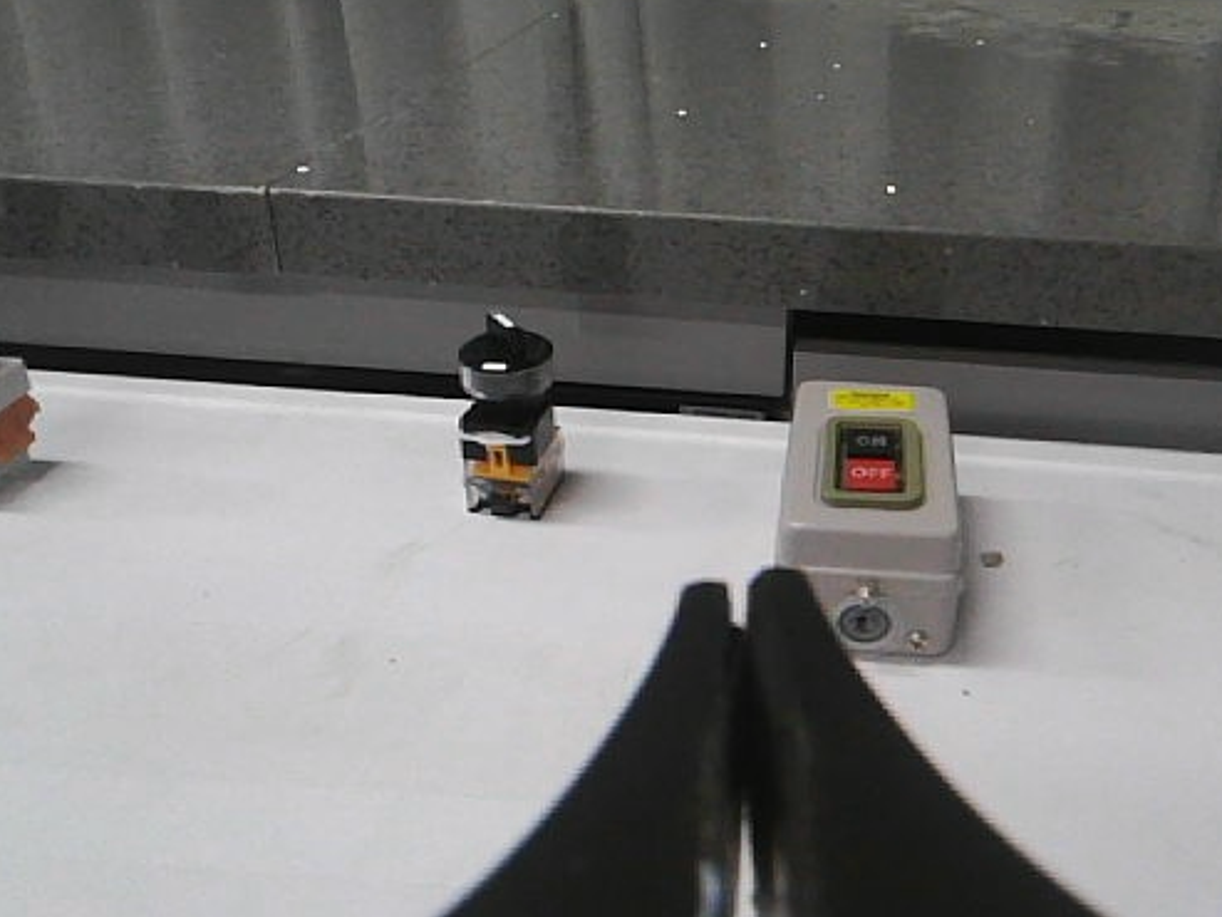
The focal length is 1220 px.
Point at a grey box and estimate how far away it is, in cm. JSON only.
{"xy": [866, 516], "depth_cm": 38.3}
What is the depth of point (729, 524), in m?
0.471
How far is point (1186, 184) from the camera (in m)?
0.556
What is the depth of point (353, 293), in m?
0.545
